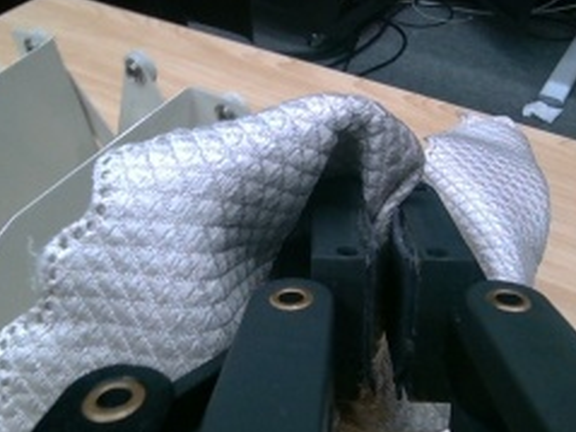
Q1. From where the camera stands, is pixel x=259, y=80 or the white cloth @ x=215, y=237 closer?
A. pixel x=259, y=80
B. the white cloth @ x=215, y=237
A1. B

Q2. how far away is pixel x=283, y=153 from the camera in this shot
A. 0.176 metres
B. 0.086 metres
C. 0.358 metres
D. 0.042 metres
A2. B

Q3. closest to cam between pixel x=466, y=223 and pixel x=449, y=49?
A. pixel x=449, y=49
B. pixel x=466, y=223
A3. B

Q4. distance from camera to pixel x=420, y=240?
A. 0.115 metres
B. 0.080 metres
C. 0.056 metres
A4. B

